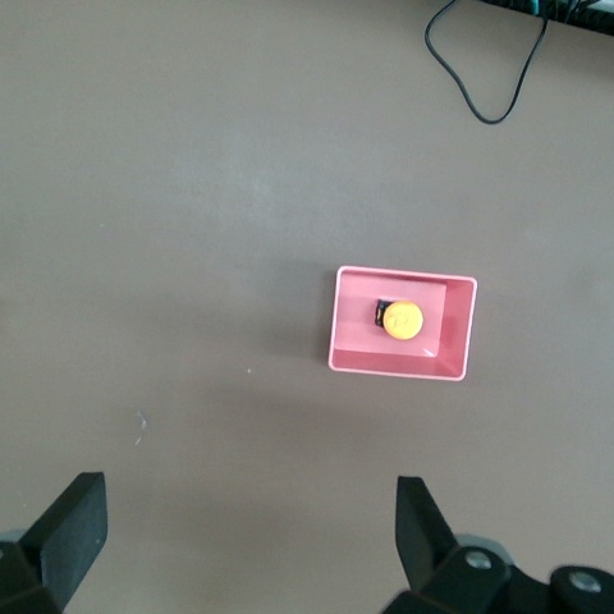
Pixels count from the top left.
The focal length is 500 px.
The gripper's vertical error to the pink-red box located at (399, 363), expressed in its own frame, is 1.8 inches down.
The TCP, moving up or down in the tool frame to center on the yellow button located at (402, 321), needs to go 0.3 inches up.
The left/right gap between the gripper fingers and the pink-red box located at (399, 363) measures 5.5 inches right.
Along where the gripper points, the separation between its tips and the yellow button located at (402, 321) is 13.3 inches.
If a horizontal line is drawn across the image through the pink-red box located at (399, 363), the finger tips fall below it.
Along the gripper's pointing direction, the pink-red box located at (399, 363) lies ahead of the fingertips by 15.2 inches.
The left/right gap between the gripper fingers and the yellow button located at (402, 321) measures 5.1 inches right.
